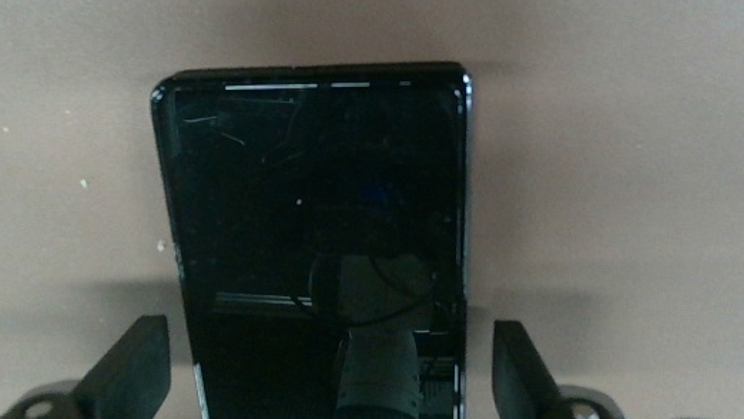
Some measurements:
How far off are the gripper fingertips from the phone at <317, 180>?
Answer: approx. 6.3 centimetres
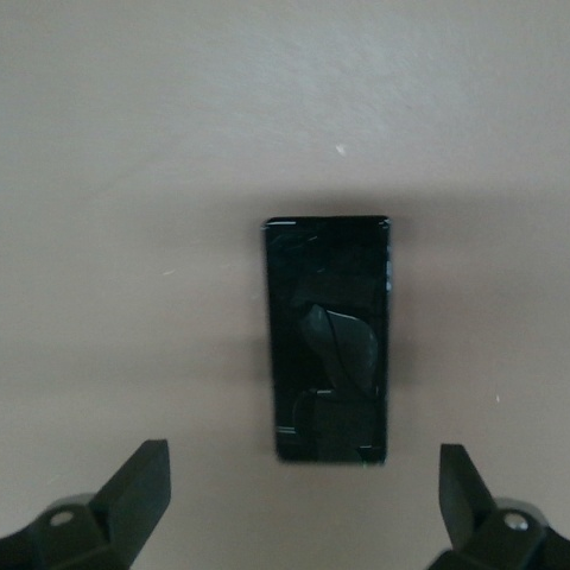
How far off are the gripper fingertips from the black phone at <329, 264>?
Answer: approx. 11.6 centimetres
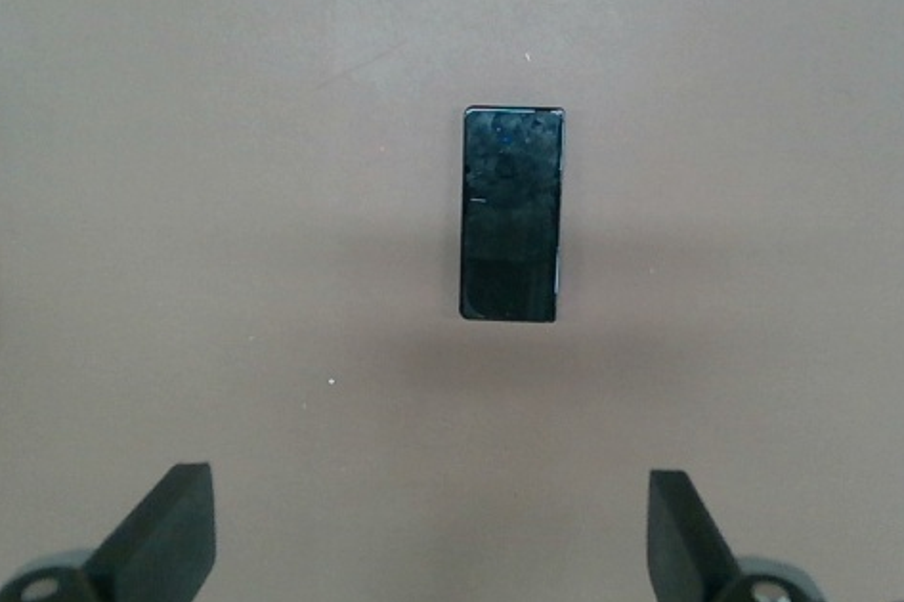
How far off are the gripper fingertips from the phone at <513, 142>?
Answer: approx. 38.5 centimetres
